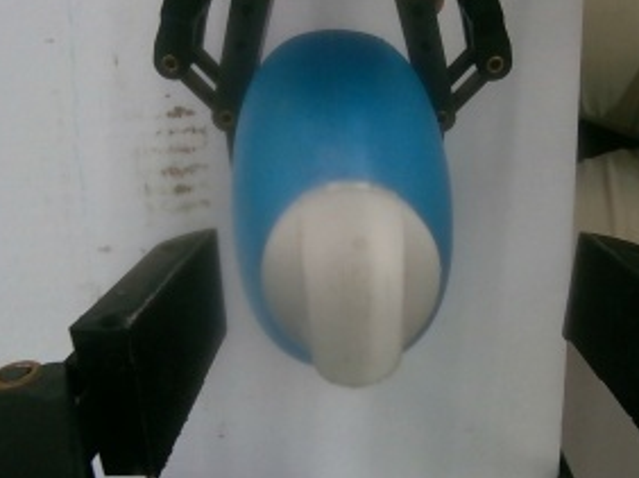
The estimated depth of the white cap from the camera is 8.4 centimetres.
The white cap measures 3.3 centimetres across.
